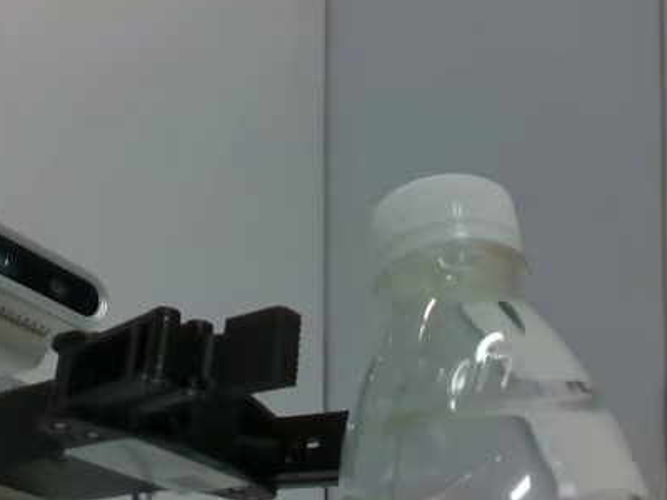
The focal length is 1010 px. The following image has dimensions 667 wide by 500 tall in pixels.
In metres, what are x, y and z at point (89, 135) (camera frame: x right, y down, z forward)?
(-0.205, -0.096, 0.839)

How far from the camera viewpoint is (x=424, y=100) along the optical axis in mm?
813

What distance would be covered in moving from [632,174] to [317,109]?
1.261ft

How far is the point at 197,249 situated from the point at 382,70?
222 mm

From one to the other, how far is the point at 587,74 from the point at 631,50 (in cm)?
3.6

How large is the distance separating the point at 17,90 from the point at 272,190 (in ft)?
0.790

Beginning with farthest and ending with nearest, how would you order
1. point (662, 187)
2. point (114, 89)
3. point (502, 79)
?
1. point (114, 89)
2. point (502, 79)
3. point (662, 187)

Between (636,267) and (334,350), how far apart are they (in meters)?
0.359

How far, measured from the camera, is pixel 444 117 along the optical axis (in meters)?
0.791

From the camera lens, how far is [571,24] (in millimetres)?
678

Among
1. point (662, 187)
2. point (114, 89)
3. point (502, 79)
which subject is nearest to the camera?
point (662, 187)

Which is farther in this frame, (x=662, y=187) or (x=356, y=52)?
(x=356, y=52)

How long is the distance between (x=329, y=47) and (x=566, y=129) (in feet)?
1.092

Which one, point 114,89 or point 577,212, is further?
point 114,89

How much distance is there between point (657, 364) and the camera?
60.2 cm

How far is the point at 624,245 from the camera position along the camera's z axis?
2.062 feet

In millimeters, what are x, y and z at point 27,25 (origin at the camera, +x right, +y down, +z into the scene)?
(-249, -182, 816)

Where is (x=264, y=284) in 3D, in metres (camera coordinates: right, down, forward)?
(-0.063, 0.031, 0.912)

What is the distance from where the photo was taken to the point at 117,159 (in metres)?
0.850

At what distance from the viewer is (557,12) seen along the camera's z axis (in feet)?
2.262

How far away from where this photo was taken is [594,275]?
0.648m

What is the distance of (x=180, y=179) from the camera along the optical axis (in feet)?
2.879

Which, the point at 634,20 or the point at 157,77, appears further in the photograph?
the point at 157,77
